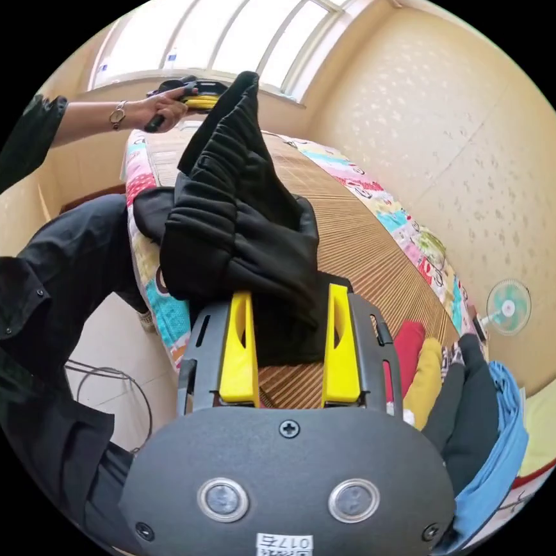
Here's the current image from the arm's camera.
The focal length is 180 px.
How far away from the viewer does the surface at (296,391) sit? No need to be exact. Roughly 24 cm
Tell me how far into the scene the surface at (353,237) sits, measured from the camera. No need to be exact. Roughly 58 cm
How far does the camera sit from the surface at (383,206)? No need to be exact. Roughly 104 cm
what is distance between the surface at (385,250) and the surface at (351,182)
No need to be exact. Roughly 65 cm
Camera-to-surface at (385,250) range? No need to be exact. Roughly 65 cm
